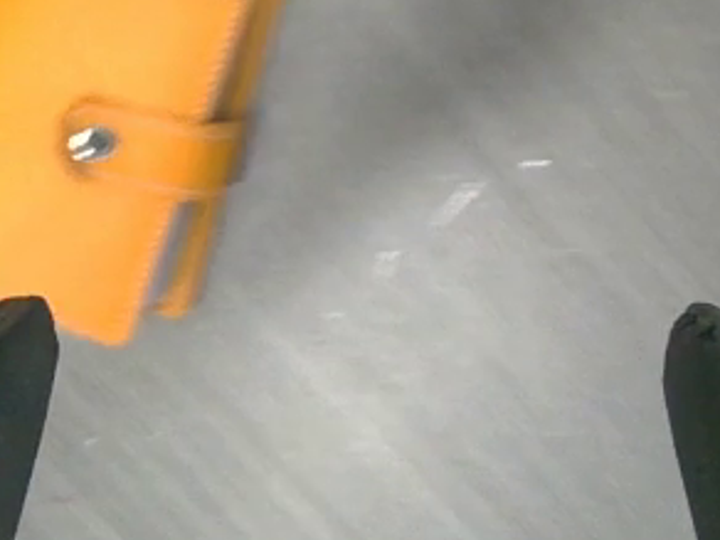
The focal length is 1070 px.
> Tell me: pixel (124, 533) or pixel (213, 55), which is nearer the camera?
It's pixel (213, 55).
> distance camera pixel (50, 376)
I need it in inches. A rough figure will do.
It's roughly 6 inches from the lens.
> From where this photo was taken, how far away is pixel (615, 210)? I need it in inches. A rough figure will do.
Its depth is about 12 inches.
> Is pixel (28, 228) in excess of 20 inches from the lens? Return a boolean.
false
